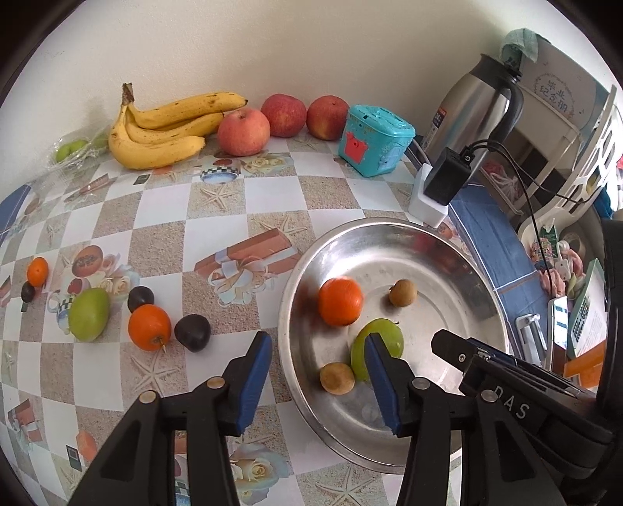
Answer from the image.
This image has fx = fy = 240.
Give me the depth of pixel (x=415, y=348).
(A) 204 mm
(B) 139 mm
A
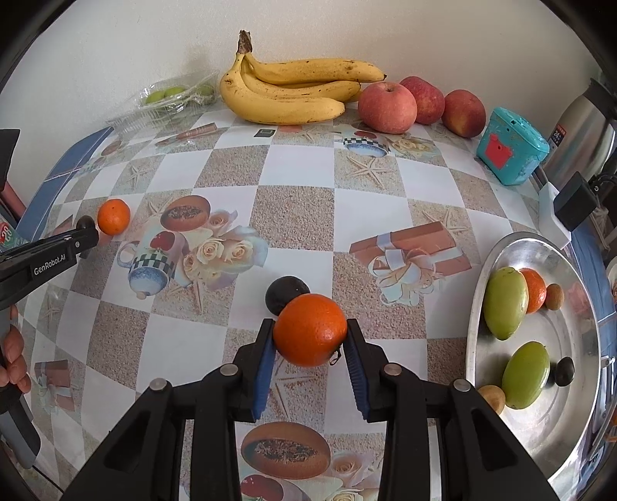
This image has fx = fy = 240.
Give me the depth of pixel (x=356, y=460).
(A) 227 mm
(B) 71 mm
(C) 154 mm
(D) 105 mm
D
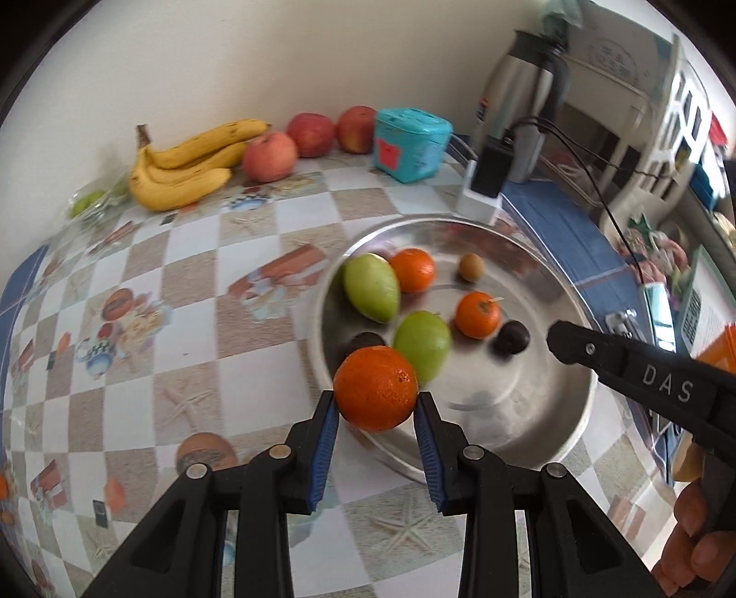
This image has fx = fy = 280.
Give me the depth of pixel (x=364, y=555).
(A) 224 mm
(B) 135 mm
B
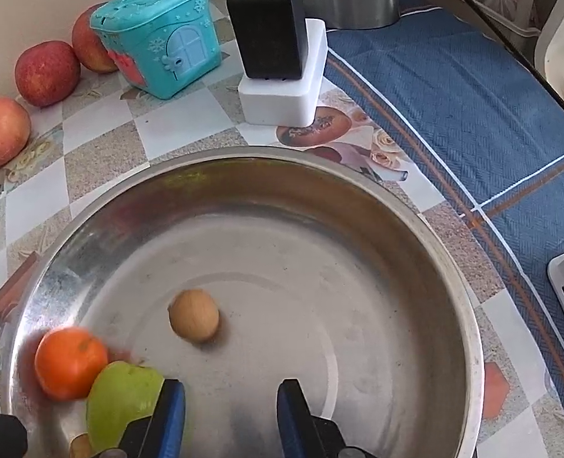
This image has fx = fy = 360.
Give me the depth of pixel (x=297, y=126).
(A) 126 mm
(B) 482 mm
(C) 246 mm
C
